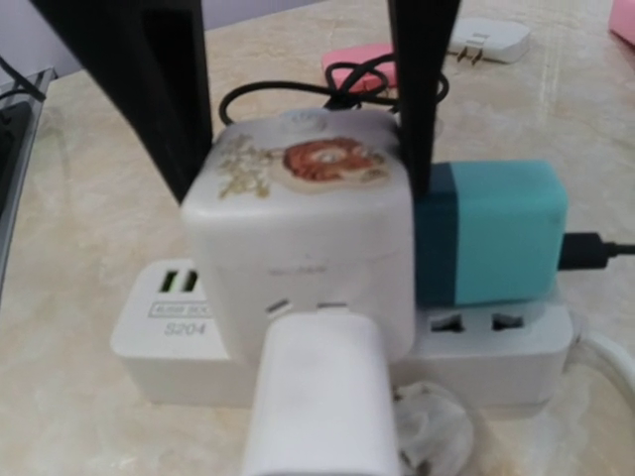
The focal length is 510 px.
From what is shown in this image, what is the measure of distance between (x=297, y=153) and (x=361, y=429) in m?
0.074

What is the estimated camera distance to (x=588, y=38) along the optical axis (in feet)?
1.296

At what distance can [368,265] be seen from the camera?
11.8cm

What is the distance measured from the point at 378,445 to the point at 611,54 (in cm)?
41.5

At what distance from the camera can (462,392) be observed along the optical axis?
0.160 m

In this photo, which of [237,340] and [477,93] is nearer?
[237,340]

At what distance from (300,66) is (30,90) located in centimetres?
23.0

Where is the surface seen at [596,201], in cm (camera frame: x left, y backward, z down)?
(-14.3, -23.5, -1.8)

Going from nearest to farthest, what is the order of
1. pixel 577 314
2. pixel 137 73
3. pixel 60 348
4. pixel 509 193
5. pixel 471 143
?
pixel 137 73 → pixel 509 193 → pixel 577 314 → pixel 60 348 → pixel 471 143

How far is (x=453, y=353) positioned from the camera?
150 mm

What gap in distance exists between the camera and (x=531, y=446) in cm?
15.1

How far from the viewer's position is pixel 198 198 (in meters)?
0.122

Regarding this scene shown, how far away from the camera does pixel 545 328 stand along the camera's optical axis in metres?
0.150

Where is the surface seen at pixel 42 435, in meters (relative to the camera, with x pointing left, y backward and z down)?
(0.107, -0.179, 0.078)

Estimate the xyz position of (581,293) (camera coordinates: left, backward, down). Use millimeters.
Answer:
(-112, -195, 23)

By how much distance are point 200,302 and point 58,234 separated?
0.500ft

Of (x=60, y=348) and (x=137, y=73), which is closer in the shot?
(x=137, y=73)

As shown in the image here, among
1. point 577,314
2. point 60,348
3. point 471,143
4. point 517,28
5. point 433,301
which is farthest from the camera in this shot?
point 517,28

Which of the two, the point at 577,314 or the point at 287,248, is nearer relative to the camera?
the point at 287,248

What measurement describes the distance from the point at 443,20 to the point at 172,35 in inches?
3.15

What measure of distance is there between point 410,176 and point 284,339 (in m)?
0.053

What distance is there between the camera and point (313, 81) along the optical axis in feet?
1.269

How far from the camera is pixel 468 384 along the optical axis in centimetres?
15.7
